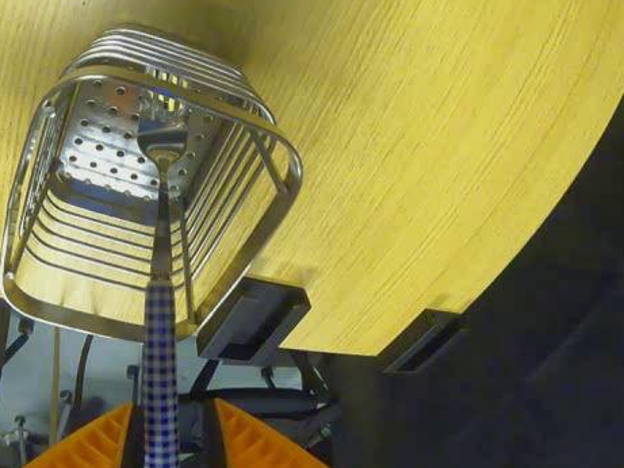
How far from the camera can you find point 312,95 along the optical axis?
22.1cm

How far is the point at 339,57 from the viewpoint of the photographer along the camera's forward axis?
0.21 meters

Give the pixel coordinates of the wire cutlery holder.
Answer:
(152,181)

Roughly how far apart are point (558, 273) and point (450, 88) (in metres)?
0.61

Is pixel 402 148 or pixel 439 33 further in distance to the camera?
pixel 402 148

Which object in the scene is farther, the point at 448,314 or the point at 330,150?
the point at 448,314

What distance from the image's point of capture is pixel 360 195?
272 mm

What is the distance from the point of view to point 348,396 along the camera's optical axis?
107.5 cm

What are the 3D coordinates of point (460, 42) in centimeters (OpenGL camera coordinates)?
(9.3, 12.0, -22.2)

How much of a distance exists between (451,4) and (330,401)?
1.11 m

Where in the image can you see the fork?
(160, 364)

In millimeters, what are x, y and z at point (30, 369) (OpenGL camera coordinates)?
(-907, -541, -1200)

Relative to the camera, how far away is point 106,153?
189 mm

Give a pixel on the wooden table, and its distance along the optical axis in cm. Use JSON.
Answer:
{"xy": [385, 41], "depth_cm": 21.1}

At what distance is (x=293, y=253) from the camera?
288 mm

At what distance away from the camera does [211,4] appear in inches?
6.91

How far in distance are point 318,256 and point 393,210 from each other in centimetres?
6.0

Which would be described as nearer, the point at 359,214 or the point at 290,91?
the point at 290,91

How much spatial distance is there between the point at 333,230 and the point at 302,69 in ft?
0.39

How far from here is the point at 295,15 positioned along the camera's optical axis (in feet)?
0.62
